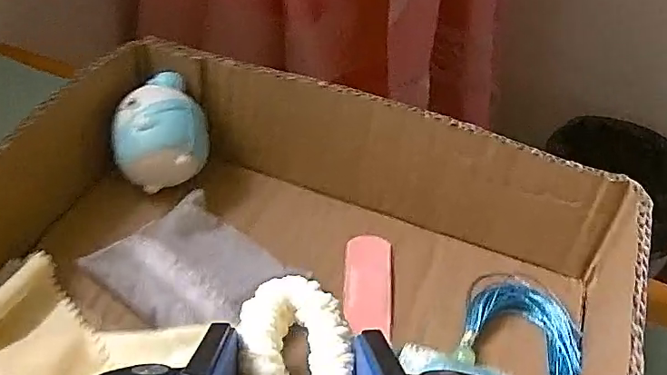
Give your best guess for how wide the blue plush toy is. Answer in cm.
=> 4.7cm
How far is the blue plush toy near <161, 135> from the cardboard box near <312, 164>? Answer in cm.
=> 7.6cm
